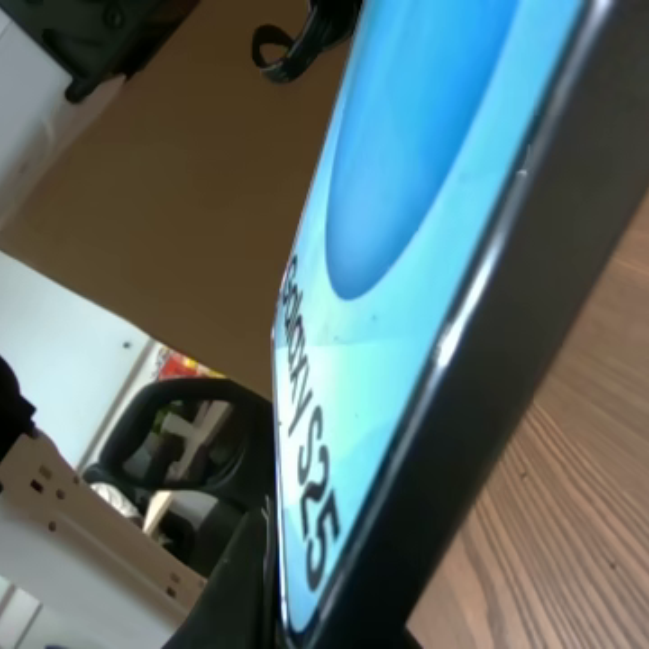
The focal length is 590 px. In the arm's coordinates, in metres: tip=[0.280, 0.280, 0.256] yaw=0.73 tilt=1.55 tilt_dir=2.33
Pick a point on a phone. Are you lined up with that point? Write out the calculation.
Phone: at (525, 179)
Spot straight below the gripper: right of the picture
Offset right in the picture ≈ 0.063 m, after correcting for the viewing angle (in raw pixels, the point is left of the landing spot)
Offset up in the picture ≈ -0.035 m
Picture right, in the arm's axes = (cos(yaw), sin(yaw)) = (cos(0.73), sin(0.73)) = (0.745, 0.667)
Picture up, in the arm's axes = (-sin(yaw), cos(yaw)) = (-0.667, 0.745)
Move = offset right × picture right + offset up × picture up = 0.063 × (0.745, 0.667) + (-0.035) × (-0.667, 0.745) = (0.070, 0.016) m
Goal = tip + move = (0.280, 0.280) + (0.070, 0.016) = (0.350, 0.296) m
Length of the move = √(0.070² + 0.016²) = 0.072 m
Lined up (within 0.02 m)? 0.072 ≥ 0.02, so no
